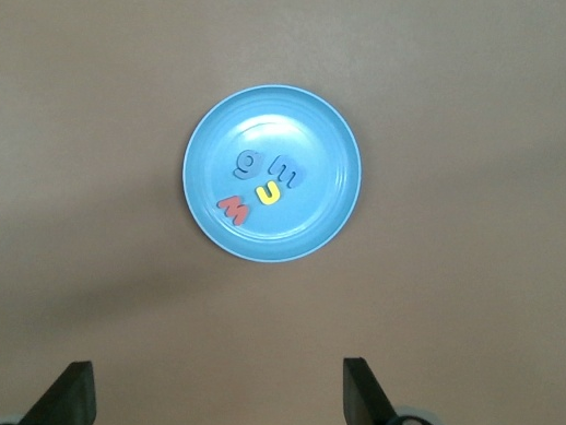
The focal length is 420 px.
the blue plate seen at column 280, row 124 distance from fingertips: 13.8 in
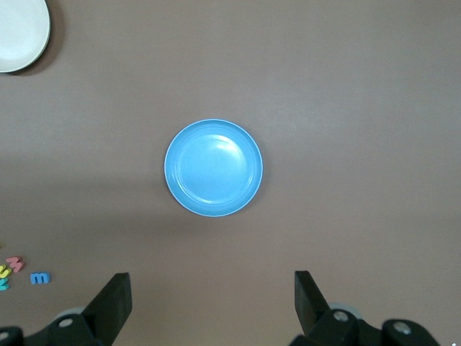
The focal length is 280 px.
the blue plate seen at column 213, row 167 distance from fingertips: 16.7 in
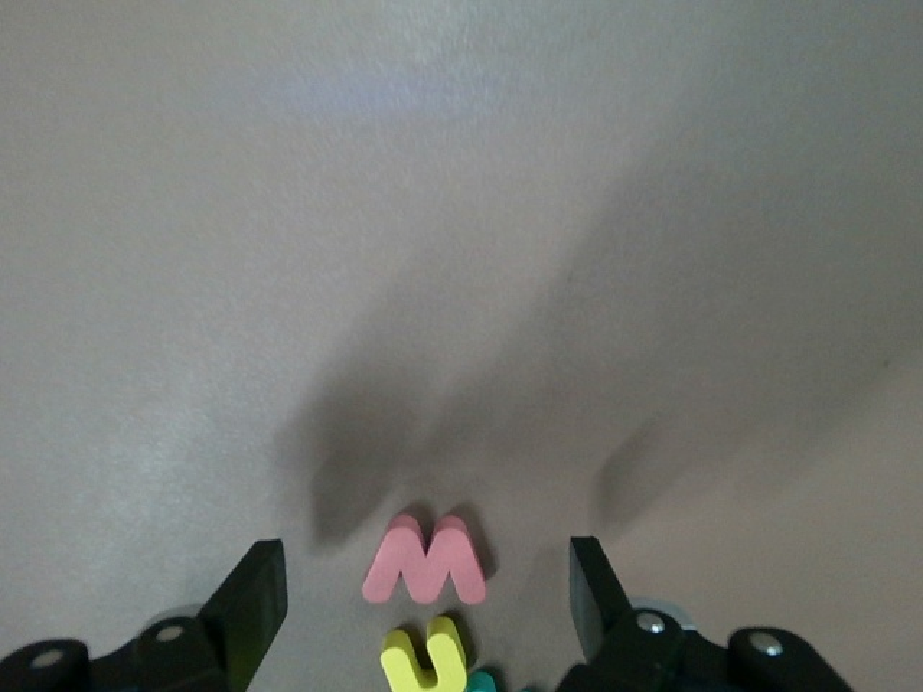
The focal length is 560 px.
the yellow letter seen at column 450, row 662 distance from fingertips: 1.4 in
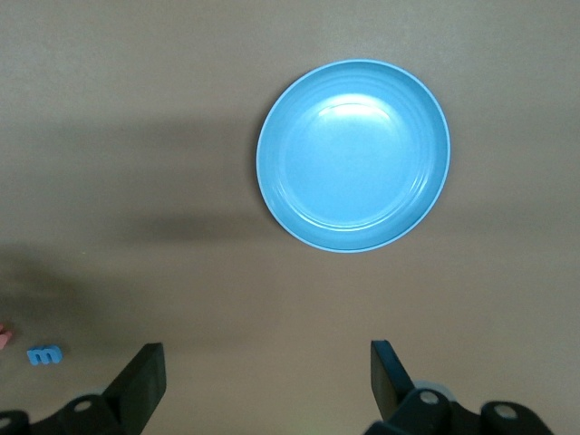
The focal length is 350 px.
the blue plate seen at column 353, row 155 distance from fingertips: 10.0 in
